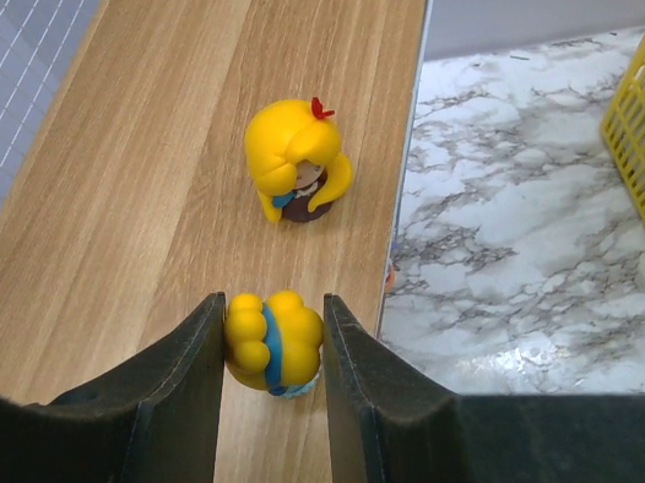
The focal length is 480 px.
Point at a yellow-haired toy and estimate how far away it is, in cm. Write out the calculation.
Location: (272, 335)
Edge pixels: (274, 294), (274, 395)
Apparent size = 395 − 294 = 101 px
Actual size ≈ 2.9 cm
Distance from the camera = focal length × actual size ÷ apparent size = 480 × 2.9 ÷ 101 = 13.8 cm
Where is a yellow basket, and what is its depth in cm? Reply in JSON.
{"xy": [643, 125], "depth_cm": 56.4}
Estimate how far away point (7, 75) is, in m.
0.231
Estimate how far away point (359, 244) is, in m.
0.202
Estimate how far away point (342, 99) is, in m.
0.232
